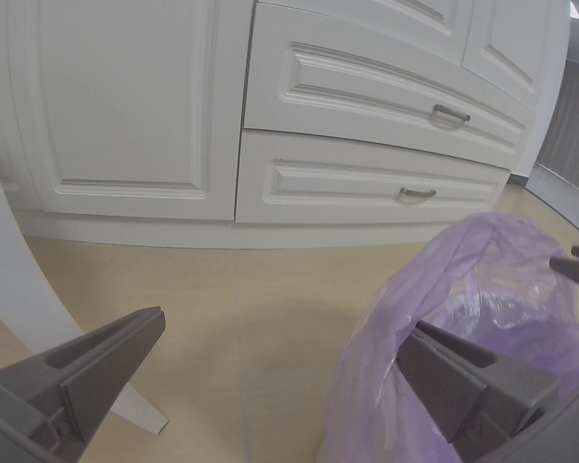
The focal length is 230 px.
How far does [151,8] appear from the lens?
0.614 feet

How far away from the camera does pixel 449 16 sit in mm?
264

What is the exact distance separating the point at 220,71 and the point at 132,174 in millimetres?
222

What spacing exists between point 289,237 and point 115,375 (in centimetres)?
45.3

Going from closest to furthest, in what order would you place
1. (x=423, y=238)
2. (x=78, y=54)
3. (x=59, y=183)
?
(x=78, y=54), (x=59, y=183), (x=423, y=238)

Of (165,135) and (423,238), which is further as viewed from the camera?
(423,238)

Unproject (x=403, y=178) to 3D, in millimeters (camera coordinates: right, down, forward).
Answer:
(246, -108, 469)

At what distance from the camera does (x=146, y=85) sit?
0.25 metres

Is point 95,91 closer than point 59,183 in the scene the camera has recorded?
Yes

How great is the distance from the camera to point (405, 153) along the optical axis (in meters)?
0.42

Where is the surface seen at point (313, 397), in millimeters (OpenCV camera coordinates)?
(38, 236, 302)

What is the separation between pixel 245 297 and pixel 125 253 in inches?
10.36

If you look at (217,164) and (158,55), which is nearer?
(158,55)

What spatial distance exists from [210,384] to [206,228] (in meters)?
0.28

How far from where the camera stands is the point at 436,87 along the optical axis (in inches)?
13.51

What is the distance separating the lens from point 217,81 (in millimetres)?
275

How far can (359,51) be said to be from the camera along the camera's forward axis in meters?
0.28

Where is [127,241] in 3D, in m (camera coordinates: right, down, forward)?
(-0.333, 0.029, 0.422)

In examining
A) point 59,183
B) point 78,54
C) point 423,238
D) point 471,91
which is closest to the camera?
point 78,54

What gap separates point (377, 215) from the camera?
51.4 centimetres

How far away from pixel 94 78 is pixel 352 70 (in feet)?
1.28

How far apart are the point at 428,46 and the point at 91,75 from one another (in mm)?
545

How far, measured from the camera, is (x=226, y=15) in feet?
0.72
